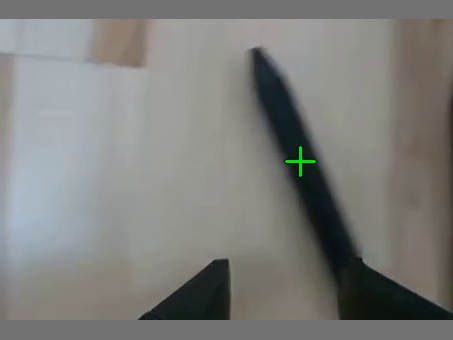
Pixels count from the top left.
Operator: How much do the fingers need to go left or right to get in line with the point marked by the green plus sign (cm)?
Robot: Right: 0.4 cm
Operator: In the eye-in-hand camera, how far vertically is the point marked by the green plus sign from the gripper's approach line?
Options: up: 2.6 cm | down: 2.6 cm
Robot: up: 2.6 cm
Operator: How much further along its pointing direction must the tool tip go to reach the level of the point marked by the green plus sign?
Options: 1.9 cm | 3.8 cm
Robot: 1.9 cm
